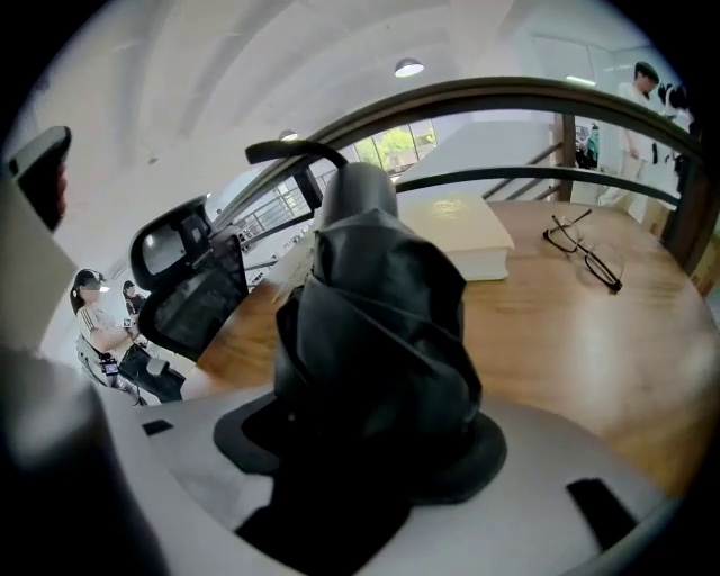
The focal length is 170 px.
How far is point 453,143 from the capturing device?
1.116 metres

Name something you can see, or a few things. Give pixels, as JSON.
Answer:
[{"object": "umbrella", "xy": [383, 316]}, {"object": "table", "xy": [584, 349]}]
